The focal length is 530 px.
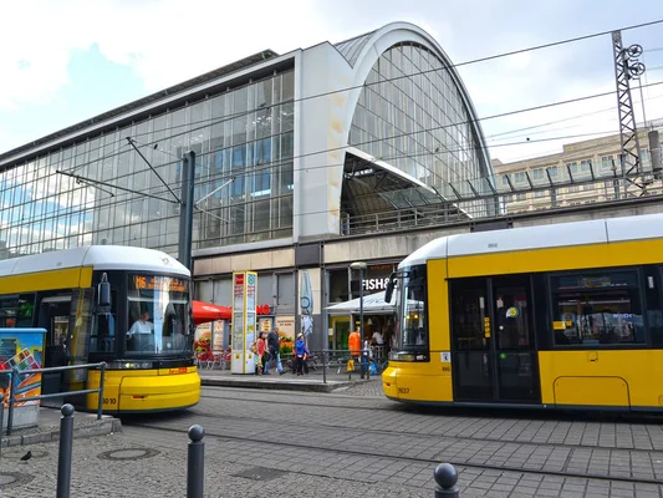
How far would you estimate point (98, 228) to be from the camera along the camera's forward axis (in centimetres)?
3954

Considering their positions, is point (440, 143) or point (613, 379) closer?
point (613, 379)

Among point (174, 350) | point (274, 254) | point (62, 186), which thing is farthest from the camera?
point (62, 186)

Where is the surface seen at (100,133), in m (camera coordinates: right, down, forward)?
(-18.14, -9.03, 41.87)

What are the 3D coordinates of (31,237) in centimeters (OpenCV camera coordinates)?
(-2596, -102, 4631)

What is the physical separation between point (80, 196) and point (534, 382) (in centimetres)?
4039

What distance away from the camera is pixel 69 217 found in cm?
4246

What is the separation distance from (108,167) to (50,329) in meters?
32.1

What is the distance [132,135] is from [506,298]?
3544cm

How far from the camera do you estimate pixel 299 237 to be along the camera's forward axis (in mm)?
28072

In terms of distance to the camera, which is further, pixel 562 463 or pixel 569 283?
pixel 569 283

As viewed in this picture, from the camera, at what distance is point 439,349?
10.3 m

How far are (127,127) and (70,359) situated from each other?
33170 millimetres

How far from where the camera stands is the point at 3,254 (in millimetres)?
49497

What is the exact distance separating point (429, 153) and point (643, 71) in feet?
65.7

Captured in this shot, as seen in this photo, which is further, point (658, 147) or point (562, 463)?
point (658, 147)

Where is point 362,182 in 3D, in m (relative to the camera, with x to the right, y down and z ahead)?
(2.07, -4.41, 35.16)

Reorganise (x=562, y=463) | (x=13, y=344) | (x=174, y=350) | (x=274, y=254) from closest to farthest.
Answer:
1. (x=562, y=463)
2. (x=13, y=344)
3. (x=174, y=350)
4. (x=274, y=254)

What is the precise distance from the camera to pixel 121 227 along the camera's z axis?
37824mm

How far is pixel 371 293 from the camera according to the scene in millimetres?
25056

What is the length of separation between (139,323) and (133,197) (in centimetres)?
2959

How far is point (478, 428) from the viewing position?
8906 millimetres

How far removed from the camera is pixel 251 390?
650 inches
